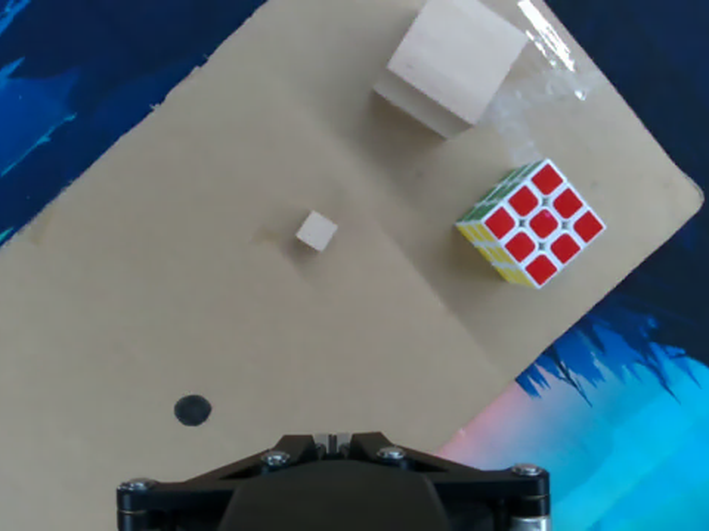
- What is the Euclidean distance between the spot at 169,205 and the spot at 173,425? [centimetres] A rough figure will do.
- 14 centimeters
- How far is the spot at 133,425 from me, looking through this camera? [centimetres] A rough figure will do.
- 43 centimeters
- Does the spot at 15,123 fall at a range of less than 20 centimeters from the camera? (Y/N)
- N
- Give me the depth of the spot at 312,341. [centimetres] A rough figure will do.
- 44 centimeters
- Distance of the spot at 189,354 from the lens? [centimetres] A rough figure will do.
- 43 centimeters
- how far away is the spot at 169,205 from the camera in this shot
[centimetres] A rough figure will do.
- 42 centimeters
